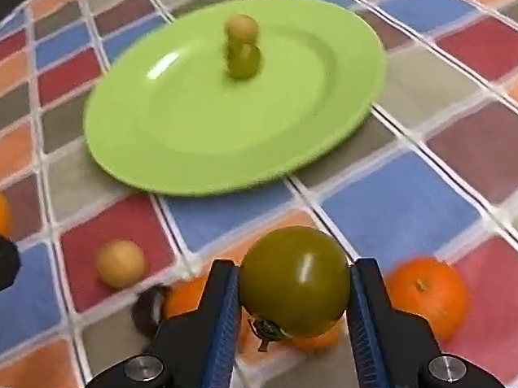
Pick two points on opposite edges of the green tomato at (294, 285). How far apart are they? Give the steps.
True size ≈ 2.9 cm
Edges: (290, 225), (299, 344)
Size in pixels = √((299 − 290)² + (344 − 225)²) = 119 px
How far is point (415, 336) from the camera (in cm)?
8.8
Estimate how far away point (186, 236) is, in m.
0.28
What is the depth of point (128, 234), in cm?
28.6
